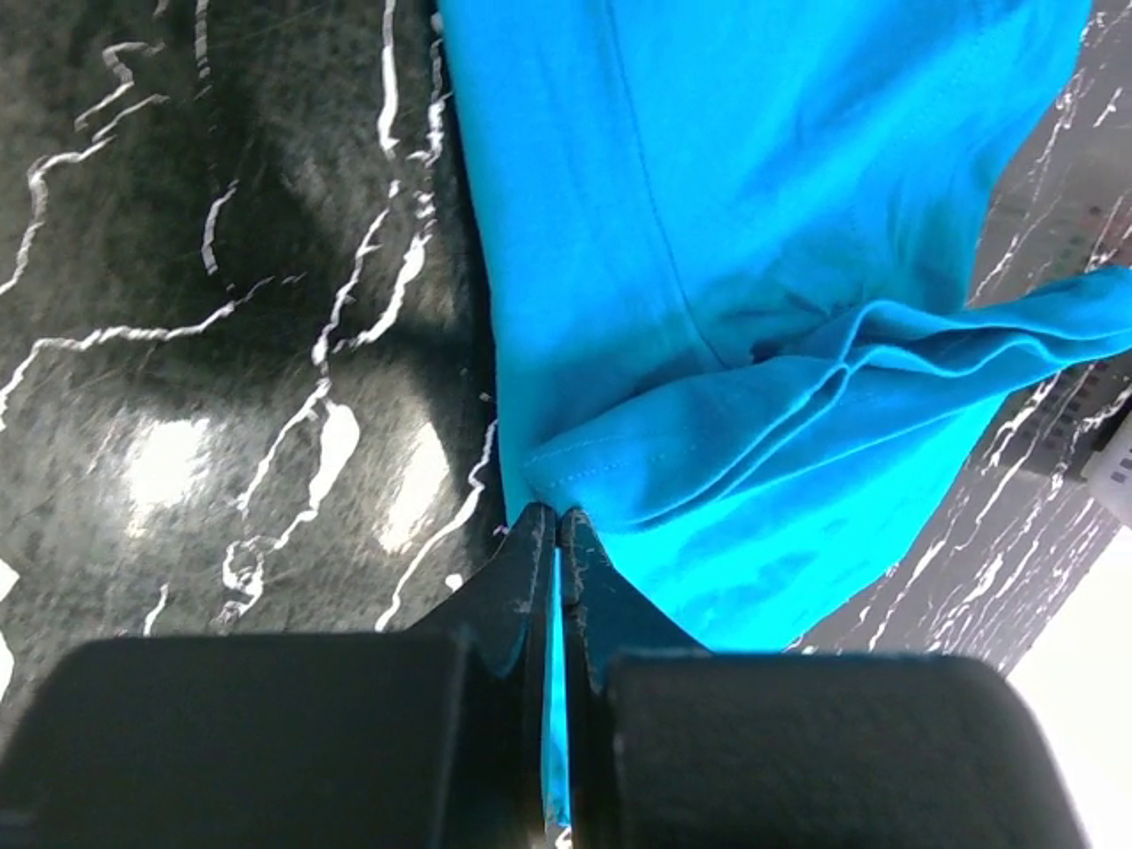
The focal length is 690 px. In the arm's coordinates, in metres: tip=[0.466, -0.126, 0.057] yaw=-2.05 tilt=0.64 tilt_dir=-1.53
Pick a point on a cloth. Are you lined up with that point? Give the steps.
Cloth: pixel (733, 193)
Spot straight below the gripper: (468, 427)
Offset right in the image ~ 0.079 m
Offset up in the image ~ 0.051 m
Image right, in the arm's axes = (cos(yaw), sin(yaw)) = (cos(-2.05), sin(-2.05)) = (-0.461, -0.887)
Image up, in the arm's axes = (-sin(yaw), cos(yaw)) = (0.887, -0.461)
Move = offset right * image right + offset up * image up = 0.079 * (-0.461, -0.887) + 0.051 * (0.887, -0.461) = (0.009, -0.094) m
Target = tip + move = (0.466, -0.126) + (0.009, -0.094) = (0.475, -0.220) m
Distance to move = sqrt(0.009**2 + (-0.094)**2) = 0.094 m
Lined up (within 0.02 m)? 0.094 >= 0.02, so no
